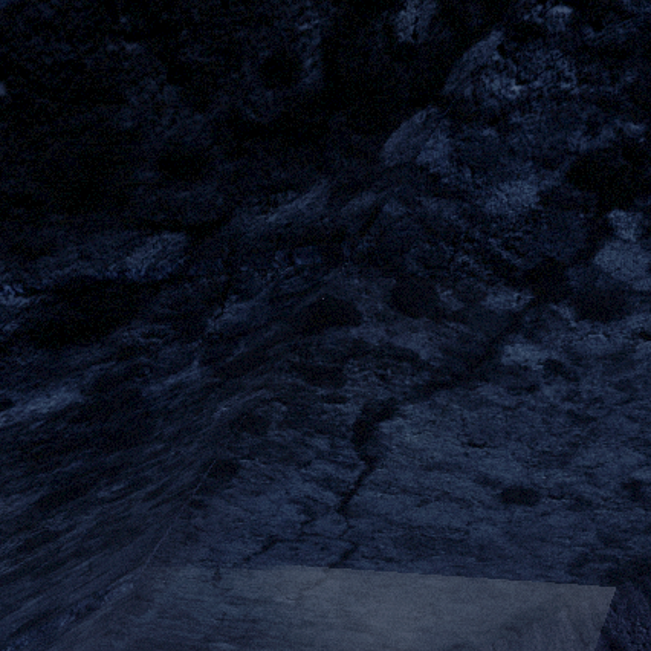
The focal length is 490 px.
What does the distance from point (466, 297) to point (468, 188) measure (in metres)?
0.37

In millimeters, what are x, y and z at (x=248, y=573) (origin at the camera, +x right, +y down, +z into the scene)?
(-459, 1417, 2837)

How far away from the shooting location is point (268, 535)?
2.53 m

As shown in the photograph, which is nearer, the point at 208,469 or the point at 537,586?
the point at 208,469

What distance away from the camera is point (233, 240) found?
1046 mm

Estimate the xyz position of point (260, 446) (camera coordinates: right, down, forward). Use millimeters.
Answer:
(-275, 492, 2000)

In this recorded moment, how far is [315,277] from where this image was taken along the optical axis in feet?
4.49

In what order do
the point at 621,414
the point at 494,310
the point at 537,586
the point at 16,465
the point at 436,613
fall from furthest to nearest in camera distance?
the point at 436,613, the point at 537,586, the point at 621,414, the point at 494,310, the point at 16,465

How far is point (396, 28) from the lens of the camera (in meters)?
0.82

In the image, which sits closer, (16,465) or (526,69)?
(526,69)

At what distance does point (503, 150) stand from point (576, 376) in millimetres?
941

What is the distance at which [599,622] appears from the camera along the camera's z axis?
3001mm

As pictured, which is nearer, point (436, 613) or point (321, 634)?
point (436, 613)

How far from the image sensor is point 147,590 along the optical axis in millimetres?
2967

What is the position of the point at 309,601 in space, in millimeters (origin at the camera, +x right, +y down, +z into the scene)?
(-119, 1699, 3111)

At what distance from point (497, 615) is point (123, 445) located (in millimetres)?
2848

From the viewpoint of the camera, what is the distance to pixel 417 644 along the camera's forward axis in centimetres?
360

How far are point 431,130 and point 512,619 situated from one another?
3.26 metres

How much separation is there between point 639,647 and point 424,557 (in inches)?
46.3

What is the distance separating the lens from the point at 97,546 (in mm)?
1976

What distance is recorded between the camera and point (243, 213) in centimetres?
99

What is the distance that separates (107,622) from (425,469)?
2476 millimetres

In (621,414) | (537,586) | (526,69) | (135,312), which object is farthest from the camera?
(537,586)
